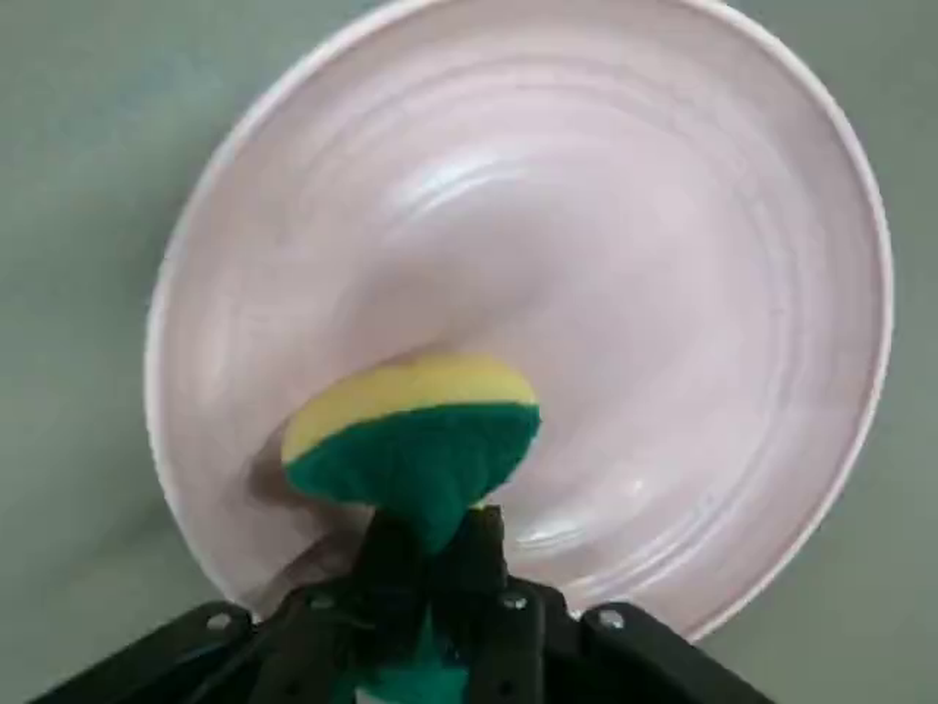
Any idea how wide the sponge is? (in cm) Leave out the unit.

5.3

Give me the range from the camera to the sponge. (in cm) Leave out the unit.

14.1

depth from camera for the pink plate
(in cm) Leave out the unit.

16.5

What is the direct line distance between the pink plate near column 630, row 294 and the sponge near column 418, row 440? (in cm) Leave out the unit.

7.5

